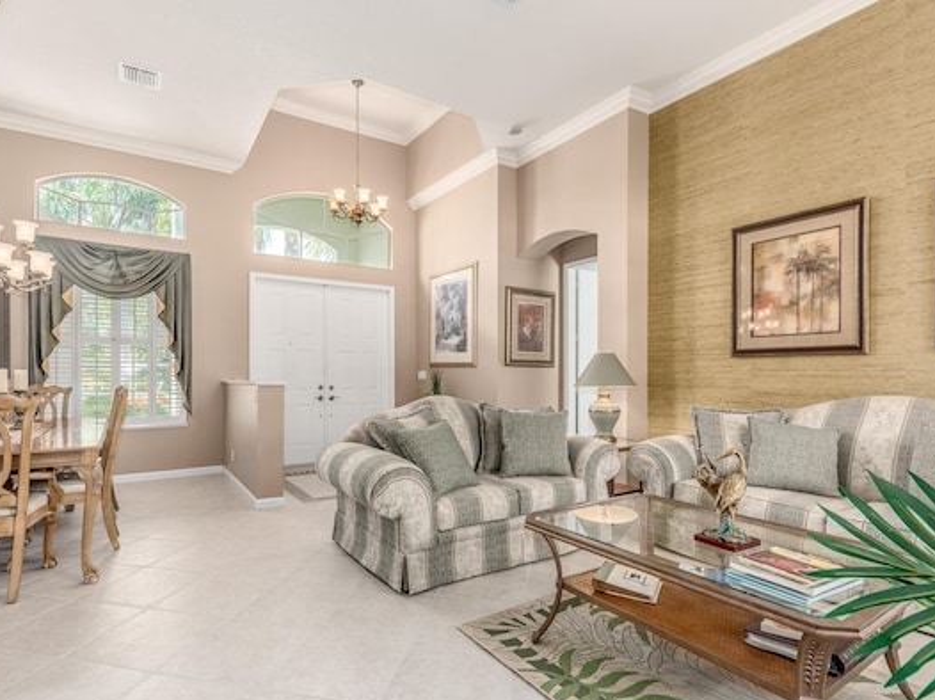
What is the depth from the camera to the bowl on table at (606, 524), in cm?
241.6
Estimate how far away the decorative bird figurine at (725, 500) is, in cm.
213.1
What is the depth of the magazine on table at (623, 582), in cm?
226.8
